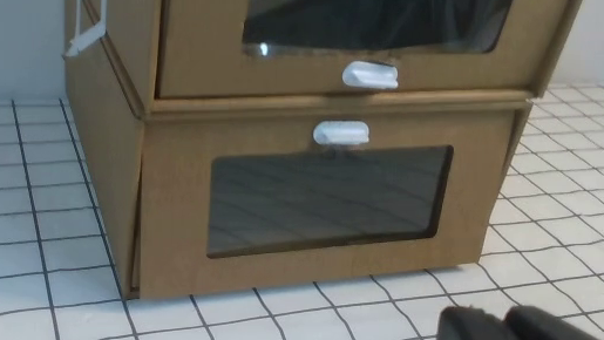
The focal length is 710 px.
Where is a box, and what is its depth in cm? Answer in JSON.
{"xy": [248, 7], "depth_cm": 39.9}
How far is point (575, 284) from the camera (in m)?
0.56
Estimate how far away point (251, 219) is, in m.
0.48
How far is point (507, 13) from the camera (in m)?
0.46
